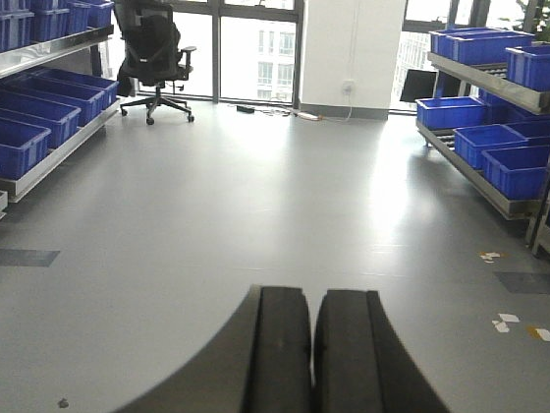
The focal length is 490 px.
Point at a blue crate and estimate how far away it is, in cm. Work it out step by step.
Location: (475, 140)
Endpoints: (455, 150), (527, 142)
Size in the image = sqrt((527 - 455)^2 + (150 - 142)^2) = 72 px
True size: about 43.3 cm
Distance = focal length * true size / size in the image = 490 * 43.3 / 72 = 294.7 cm
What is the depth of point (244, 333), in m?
0.09
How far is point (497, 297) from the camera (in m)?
1.95
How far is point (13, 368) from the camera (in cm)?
141.6
